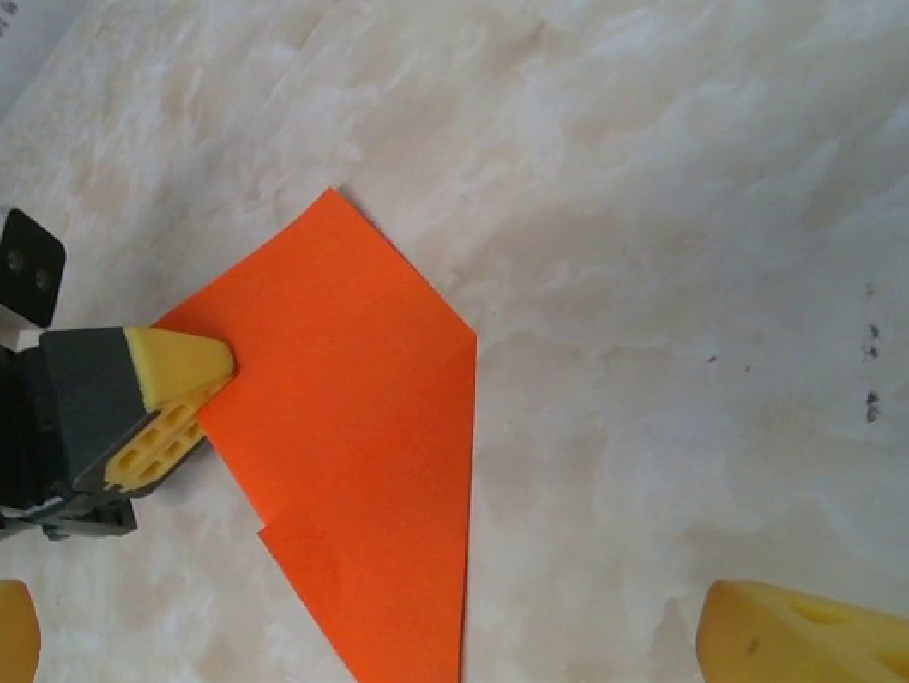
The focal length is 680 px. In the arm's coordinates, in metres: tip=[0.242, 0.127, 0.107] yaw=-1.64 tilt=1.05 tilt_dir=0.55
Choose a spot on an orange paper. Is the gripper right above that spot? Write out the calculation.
Orange paper: pixel (340, 426)
Where the gripper would land: (662, 603)
Error right in the picture ≈ -0.098 m
Error up in the picture ≈ 0.057 m
Picture right, in the arm's axes = (cos(yaw), sin(yaw)) = (cos(-1.64), sin(-1.64)) = (-0.069, -0.998)
Picture up, in the arm's axes = (-sin(yaw), cos(yaw)) = (0.998, -0.069)
Move = error right × picture right + error up × picture up = -0.098 × (-0.069, -0.998) + 0.057 × (0.998, -0.069) = (0.064, 0.094) m
Target = tip + move = (0.242, 0.127) + (0.064, 0.094) = (0.306, 0.221) m
Distance to move = √(0.064² + 0.094²) = 0.114 m
Lined up (within 0.02 m)? 0.114 ≥ 0.02, so no
